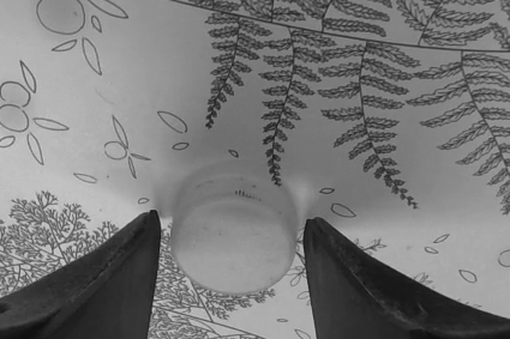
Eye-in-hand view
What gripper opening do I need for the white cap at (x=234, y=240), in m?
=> 0.038 m.
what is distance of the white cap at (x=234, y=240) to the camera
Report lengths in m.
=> 0.138 m.
